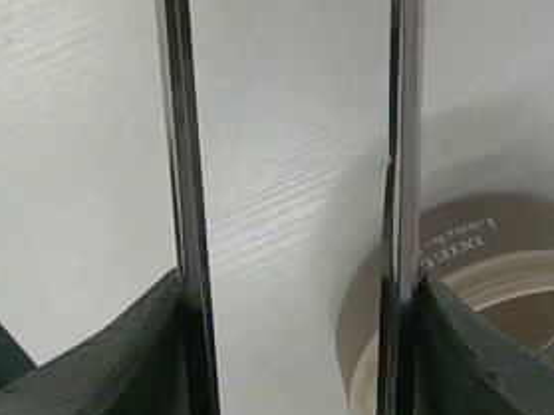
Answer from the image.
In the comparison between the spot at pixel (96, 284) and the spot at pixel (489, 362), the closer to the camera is the spot at pixel (489, 362).
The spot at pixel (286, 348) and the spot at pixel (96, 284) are eighty-two millimetres apart.
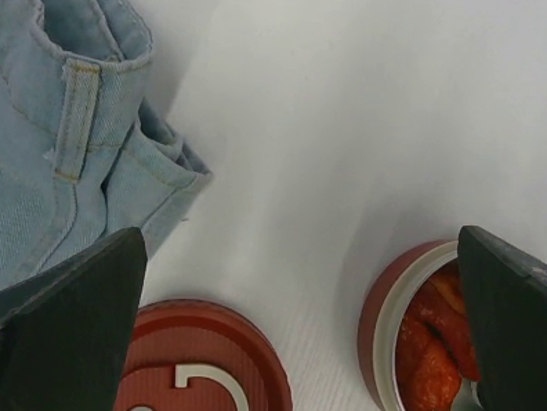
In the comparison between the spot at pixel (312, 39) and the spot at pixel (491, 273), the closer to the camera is the spot at pixel (491, 273).
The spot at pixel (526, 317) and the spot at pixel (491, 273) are twenty millimetres apart.
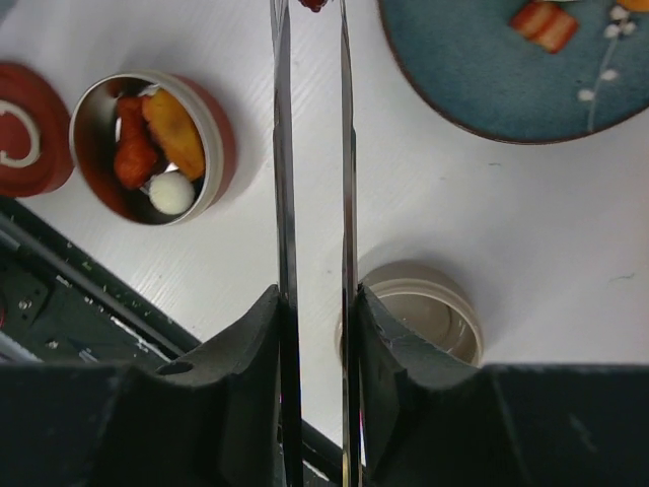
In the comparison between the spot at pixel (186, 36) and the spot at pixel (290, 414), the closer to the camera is the spot at pixel (290, 414).
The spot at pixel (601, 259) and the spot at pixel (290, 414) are two hundred ninety-three millimetres apart.
